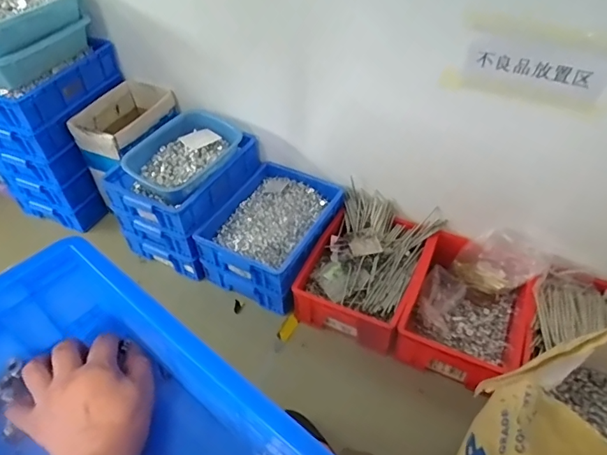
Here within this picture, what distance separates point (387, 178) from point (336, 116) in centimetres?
25.8

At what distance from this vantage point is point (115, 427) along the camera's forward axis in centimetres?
38.6

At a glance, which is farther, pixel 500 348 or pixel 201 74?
pixel 201 74

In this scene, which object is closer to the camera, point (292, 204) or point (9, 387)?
point (9, 387)

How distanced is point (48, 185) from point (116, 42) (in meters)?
0.559

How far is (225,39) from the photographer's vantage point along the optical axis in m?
1.548

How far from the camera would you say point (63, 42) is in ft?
4.997

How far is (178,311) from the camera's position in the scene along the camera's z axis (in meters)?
1.462

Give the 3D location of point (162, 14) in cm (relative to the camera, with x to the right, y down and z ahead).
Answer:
(-47.1, -71.1, 159.7)

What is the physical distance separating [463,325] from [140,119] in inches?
47.98

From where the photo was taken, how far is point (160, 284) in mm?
1533

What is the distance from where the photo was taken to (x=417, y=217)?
5.199ft

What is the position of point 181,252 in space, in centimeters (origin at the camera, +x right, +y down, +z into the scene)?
(-38.0, 7.9, 148.0)

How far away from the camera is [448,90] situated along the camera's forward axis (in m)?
1.141

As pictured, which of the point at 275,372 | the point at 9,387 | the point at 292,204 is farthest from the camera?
the point at 292,204

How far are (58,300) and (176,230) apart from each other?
0.938 meters

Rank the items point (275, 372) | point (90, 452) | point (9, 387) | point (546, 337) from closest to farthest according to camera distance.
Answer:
1. point (90, 452)
2. point (9, 387)
3. point (546, 337)
4. point (275, 372)

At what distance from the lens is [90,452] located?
372 mm

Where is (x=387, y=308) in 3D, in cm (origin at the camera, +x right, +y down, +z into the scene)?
(23.0, 22.2, 127.8)

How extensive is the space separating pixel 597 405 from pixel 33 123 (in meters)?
1.616

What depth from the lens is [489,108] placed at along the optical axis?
113.8 centimetres

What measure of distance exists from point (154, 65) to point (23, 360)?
4.837ft

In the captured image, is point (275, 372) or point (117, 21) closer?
point (275, 372)
